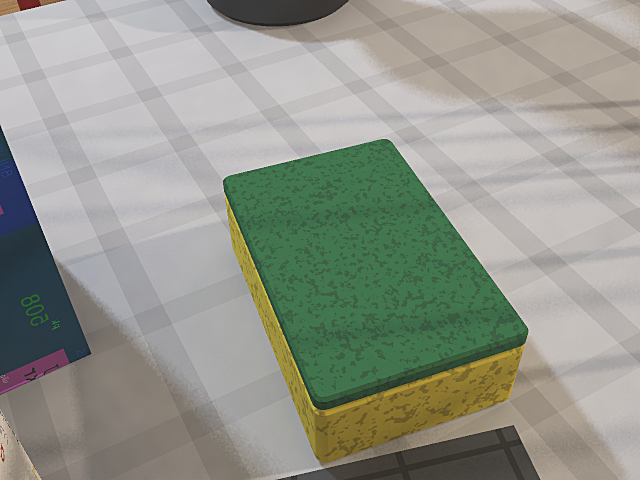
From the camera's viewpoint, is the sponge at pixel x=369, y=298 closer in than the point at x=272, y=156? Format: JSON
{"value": true}
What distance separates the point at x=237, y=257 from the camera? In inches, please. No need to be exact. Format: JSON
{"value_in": 11}
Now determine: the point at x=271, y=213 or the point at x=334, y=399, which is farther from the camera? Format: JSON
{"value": "point at x=271, y=213"}
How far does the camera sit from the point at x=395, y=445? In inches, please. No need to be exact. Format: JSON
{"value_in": 9}
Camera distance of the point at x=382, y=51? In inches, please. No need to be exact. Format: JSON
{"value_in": 16}
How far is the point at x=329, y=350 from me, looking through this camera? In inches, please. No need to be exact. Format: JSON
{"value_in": 8}
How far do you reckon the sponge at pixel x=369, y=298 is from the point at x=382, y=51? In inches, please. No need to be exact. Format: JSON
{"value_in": 9}
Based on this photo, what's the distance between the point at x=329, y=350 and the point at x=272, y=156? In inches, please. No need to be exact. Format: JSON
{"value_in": 6}
